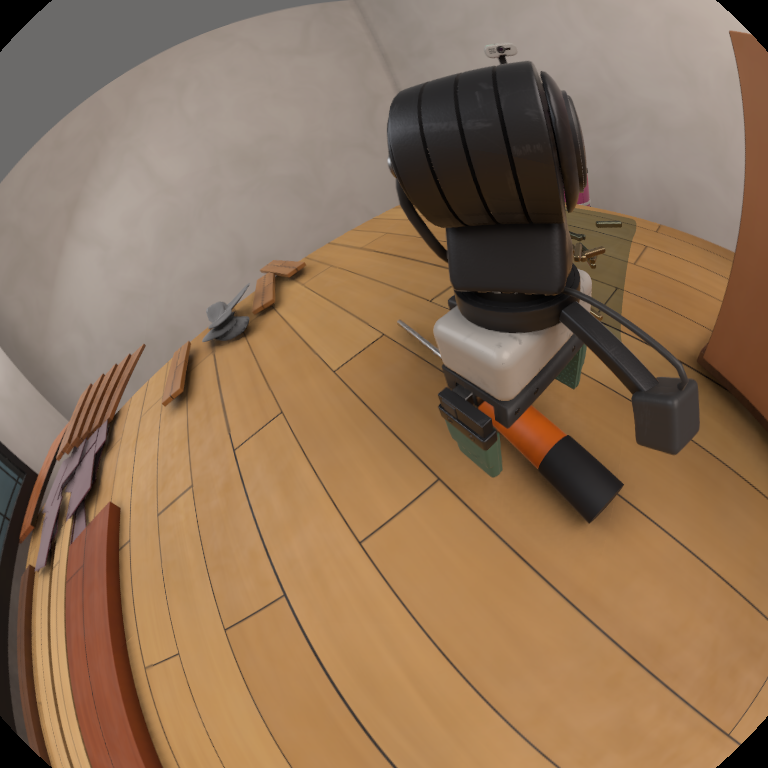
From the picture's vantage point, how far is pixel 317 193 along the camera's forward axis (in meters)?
2.13

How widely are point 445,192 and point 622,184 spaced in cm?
215.2

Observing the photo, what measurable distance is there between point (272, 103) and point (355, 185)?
1.04 metres

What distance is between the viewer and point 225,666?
177 millimetres

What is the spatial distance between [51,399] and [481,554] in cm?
319.7

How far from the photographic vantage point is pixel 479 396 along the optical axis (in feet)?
0.54

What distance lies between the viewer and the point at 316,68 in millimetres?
1492

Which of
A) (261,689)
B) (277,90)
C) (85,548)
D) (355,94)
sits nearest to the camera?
(261,689)

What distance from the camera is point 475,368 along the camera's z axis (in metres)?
0.15

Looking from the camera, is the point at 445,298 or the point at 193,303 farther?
the point at 193,303

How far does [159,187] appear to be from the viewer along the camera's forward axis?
1.45m

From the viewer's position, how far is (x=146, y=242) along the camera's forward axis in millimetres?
1588

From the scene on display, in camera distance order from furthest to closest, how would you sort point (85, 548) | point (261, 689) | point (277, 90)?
1. point (277, 90)
2. point (85, 548)
3. point (261, 689)

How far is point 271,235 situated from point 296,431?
7.491 feet

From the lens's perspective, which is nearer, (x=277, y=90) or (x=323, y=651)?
(x=323, y=651)

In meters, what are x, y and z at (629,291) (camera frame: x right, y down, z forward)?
(0.338, -0.127, 0.313)

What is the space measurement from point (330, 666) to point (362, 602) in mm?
66

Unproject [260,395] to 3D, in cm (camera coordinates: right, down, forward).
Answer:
(-19.1, 1.8, 44.7)

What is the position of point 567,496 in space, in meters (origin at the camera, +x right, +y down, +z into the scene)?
(0.133, 0.081, 0.183)

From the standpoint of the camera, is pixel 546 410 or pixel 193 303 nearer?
pixel 546 410

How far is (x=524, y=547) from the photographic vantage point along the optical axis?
190mm

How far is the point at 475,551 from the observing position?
203 millimetres

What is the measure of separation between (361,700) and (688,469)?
12.68 inches
